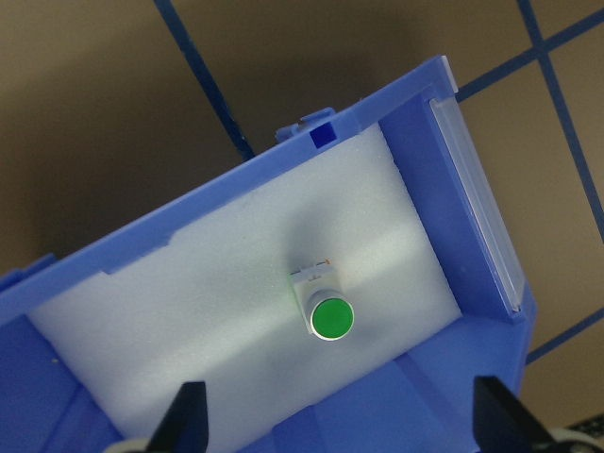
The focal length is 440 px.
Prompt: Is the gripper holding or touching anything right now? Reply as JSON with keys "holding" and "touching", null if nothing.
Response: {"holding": null, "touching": null}

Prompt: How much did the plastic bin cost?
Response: Can't tell from the photo.

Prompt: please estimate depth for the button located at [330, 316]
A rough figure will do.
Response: ~303 millimeters

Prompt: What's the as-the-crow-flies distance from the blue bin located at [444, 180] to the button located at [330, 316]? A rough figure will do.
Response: ~119 millimeters

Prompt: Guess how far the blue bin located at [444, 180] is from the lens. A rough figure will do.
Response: ~285 millimeters

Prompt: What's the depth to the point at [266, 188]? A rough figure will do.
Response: ~317 millimeters

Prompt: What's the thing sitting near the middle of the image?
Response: It's a small white part with a round green top, possibly a push button.

